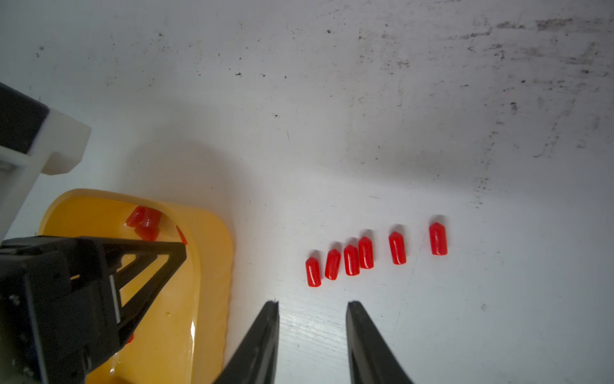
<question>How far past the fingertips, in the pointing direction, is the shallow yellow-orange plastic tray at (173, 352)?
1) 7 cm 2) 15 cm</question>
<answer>1)</answer>
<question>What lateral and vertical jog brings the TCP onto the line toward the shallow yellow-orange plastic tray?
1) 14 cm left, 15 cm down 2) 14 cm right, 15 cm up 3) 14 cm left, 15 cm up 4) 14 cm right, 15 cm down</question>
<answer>1)</answer>
